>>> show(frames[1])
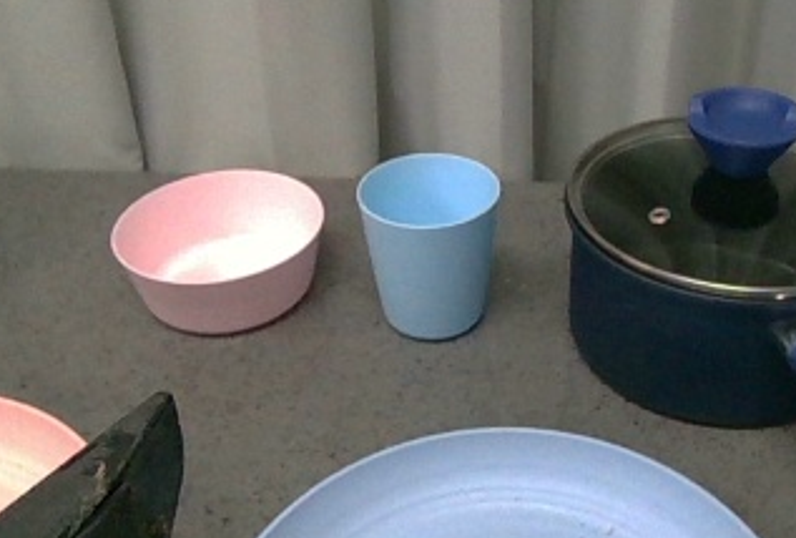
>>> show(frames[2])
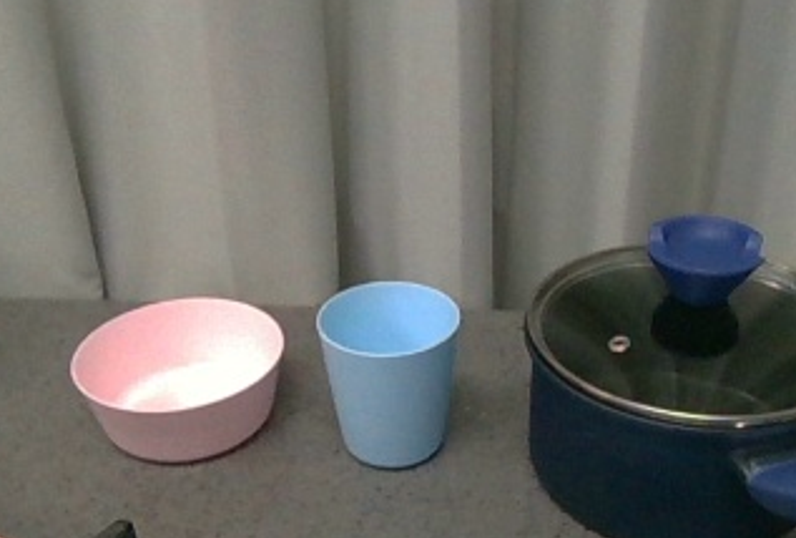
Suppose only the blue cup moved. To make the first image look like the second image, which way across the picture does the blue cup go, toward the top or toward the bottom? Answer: Toward the bottom.
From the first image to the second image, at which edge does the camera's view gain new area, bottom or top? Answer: Top.
